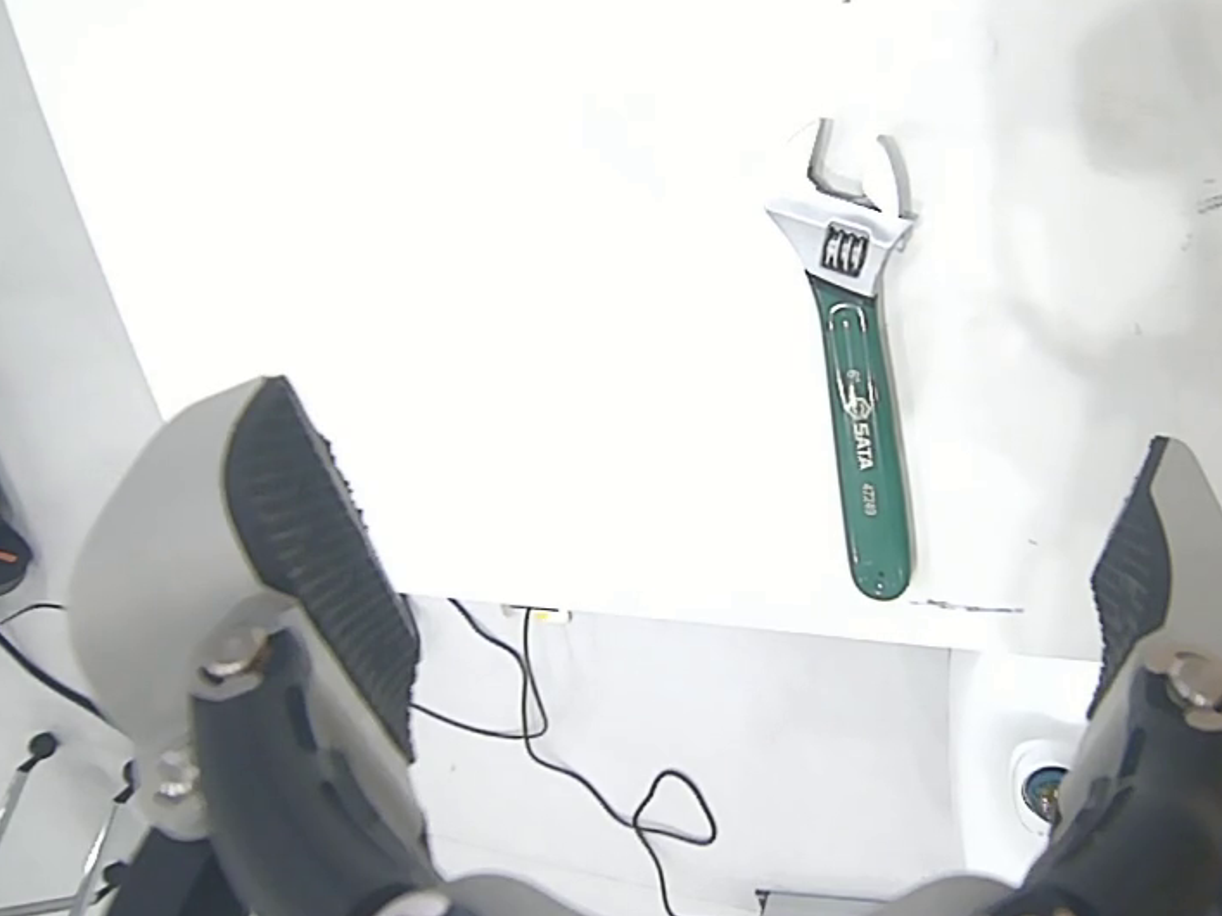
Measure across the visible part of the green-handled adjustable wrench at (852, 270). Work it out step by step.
True span ≈ 13.0 cm
Edges: (819, 120), (910, 529)
Span in pixels = √((910 − 819)² + (529 − 120)²) = 419 px
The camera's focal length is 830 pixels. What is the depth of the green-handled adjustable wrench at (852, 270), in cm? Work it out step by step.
Distance from the camera = focal length × true span ÷ span in pixels = 830 × 13.0 ÷ 419 = 25.8 cm
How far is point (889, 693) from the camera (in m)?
1.062
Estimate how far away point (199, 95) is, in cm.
29.6
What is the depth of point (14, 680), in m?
1.875
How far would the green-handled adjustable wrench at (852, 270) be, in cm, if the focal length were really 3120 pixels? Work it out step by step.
Distance from the camera = focal length × true span ÷ span in pixels = 3120 × 13.0 ÷ 419 = 96.8 cm
